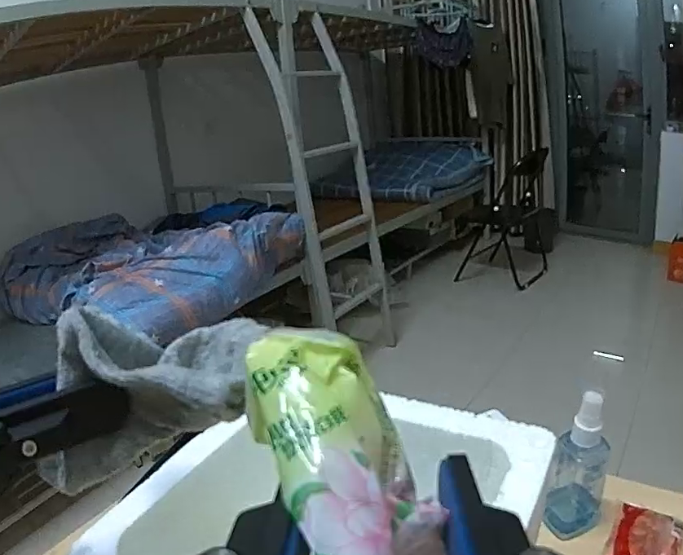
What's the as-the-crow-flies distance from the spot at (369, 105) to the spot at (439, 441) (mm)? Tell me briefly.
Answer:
Measured point to point, the spot at (369, 105) and the spot at (439, 441) are 3755 mm apart.
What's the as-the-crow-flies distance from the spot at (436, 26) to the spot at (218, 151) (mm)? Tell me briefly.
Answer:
Measured point to point, the spot at (436, 26) and the spot at (218, 151) are 1384 mm apart.
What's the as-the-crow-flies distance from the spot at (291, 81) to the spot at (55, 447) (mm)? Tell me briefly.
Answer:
Measured point to point, the spot at (291, 81) and the spot at (55, 447) are 1787 mm apart.
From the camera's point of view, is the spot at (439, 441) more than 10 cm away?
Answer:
yep
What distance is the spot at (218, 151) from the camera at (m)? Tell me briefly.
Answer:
The spot at (218, 151) has a depth from the camera of 2.717 m.
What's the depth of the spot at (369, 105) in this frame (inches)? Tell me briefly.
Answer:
The spot at (369, 105) sits 146.2 in from the camera.
